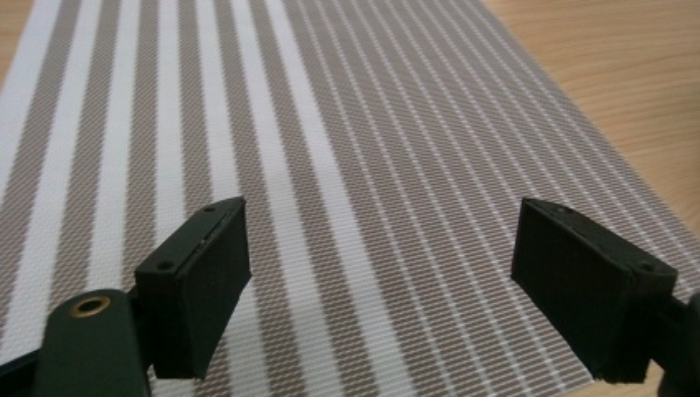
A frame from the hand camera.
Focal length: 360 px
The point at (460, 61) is zero inches above the table.
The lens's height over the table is five inches.
